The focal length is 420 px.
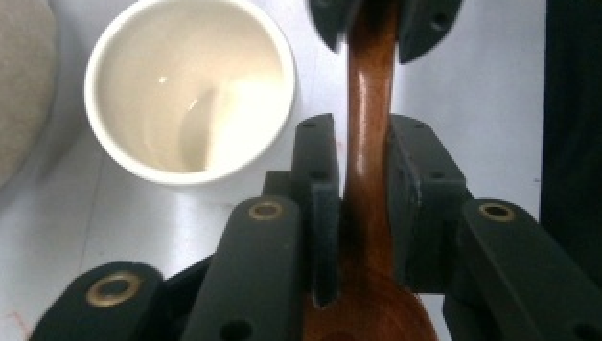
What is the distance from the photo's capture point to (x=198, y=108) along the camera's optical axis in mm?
194

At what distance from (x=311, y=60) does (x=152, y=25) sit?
0.268 ft

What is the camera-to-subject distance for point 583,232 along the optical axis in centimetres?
23.3

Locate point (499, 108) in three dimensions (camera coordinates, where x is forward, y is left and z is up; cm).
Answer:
(19.0, -9.3, 2.9)

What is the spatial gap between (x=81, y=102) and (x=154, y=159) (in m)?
0.084

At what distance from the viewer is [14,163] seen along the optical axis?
17.8 cm

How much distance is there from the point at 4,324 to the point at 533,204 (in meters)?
0.239

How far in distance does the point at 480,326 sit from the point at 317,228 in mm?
33

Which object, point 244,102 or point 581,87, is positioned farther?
point 581,87

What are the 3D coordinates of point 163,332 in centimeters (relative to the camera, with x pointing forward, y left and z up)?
(6.1, 2.0, -2.4)

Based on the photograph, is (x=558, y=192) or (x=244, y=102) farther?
(x=558, y=192)

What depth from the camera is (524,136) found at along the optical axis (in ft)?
0.610

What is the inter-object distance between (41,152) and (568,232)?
28.5 cm

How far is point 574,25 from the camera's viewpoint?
26.0 centimetres

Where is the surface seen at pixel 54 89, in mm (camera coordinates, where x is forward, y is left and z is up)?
(192, 108, 36)

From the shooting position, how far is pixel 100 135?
0.126 metres

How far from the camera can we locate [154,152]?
0.501 feet

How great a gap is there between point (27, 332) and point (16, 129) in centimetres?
8.8

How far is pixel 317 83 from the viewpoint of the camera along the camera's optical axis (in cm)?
19.8

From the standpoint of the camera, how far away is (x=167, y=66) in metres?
0.158

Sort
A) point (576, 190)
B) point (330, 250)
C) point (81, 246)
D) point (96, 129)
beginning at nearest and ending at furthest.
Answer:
point (330, 250) < point (96, 129) < point (81, 246) < point (576, 190)

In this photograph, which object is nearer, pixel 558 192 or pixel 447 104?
pixel 447 104

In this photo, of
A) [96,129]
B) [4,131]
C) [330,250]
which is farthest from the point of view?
[4,131]
